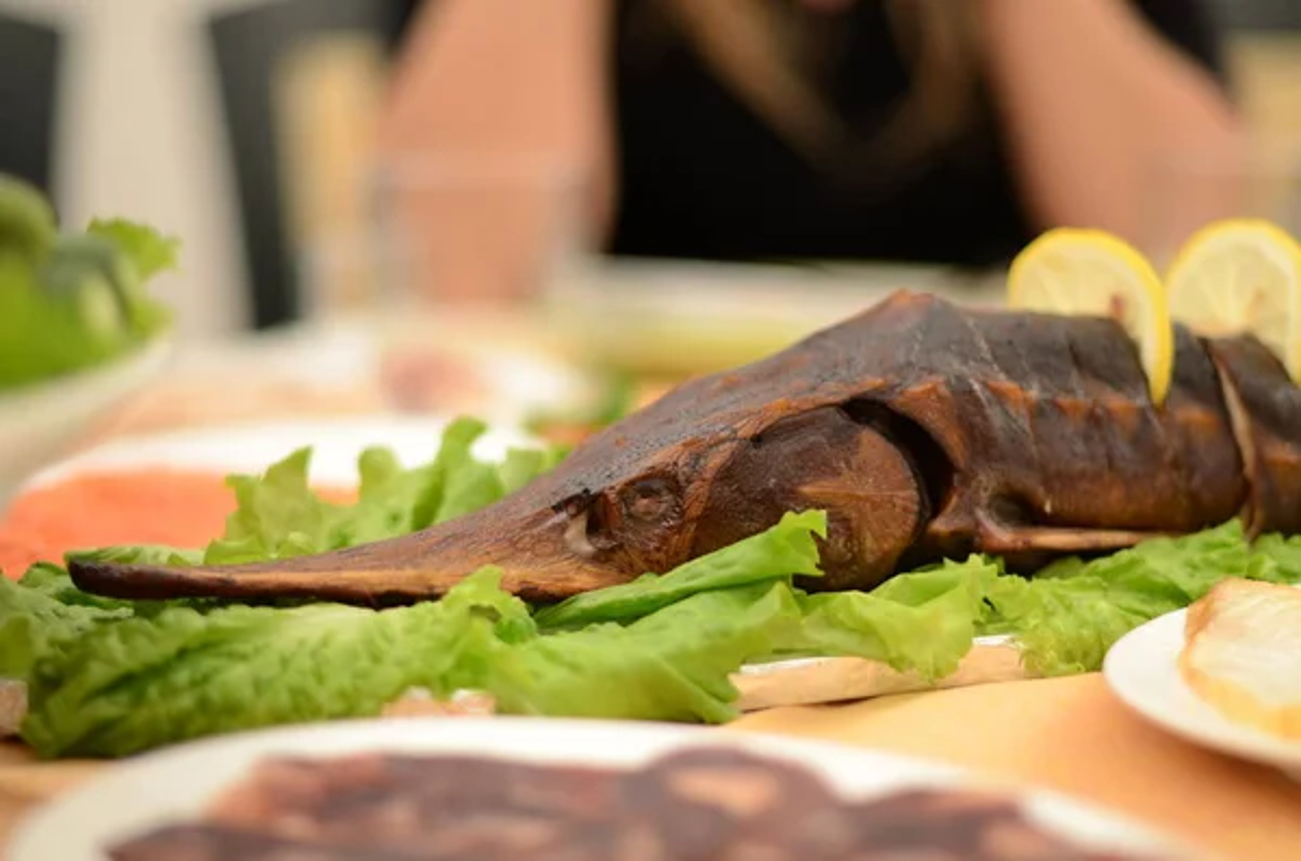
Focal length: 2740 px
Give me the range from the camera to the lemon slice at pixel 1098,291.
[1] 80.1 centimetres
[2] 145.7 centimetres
1

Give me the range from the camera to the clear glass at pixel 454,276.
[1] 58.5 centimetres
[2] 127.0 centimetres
2

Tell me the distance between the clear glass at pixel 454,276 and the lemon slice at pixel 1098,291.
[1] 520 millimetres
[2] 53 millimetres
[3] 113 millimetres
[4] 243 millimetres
1

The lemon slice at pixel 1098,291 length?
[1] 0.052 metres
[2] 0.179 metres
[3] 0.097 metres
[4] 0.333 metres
1

